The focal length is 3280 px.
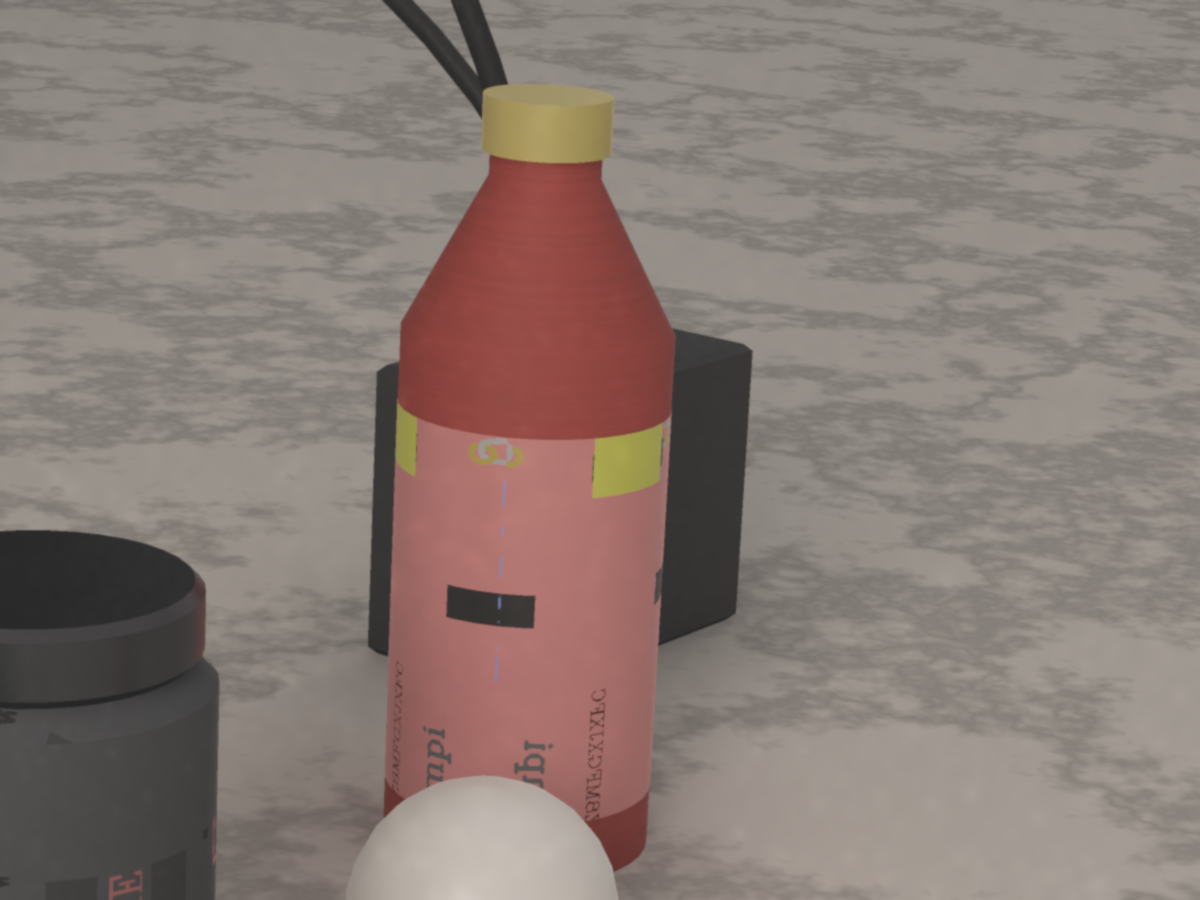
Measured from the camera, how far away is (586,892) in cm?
66.0

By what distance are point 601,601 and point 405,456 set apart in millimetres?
56

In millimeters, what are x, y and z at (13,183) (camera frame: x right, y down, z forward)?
(-276, -126, 1545)

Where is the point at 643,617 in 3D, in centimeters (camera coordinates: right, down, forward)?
(1.0, 3.9, 76.4)

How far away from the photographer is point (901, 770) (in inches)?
33.49

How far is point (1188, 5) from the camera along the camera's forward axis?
2414 mm

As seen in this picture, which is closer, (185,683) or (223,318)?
(185,683)

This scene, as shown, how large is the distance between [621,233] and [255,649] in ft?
0.727

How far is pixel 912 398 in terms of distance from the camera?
1232 millimetres

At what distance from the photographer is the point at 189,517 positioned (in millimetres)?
1037

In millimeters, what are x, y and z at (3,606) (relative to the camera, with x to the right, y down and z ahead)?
(-108, 28, 592)

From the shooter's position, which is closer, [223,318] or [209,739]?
[209,739]

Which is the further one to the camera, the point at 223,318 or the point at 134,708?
the point at 223,318

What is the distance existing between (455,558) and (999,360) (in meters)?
0.585

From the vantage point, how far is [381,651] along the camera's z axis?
91.6 cm

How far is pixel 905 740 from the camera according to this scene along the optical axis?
87.3 cm

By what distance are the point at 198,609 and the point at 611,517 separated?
0.163 meters

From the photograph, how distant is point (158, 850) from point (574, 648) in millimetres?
172

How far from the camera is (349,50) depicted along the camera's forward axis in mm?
1997

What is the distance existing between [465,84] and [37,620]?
0.367 meters

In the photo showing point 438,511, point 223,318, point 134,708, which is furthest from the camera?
point 223,318

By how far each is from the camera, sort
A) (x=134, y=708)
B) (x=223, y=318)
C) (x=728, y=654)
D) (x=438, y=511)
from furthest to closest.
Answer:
(x=223, y=318)
(x=728, y=654)
(x=438, y=511)
(x=134, y=708)

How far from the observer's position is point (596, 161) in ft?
2.448
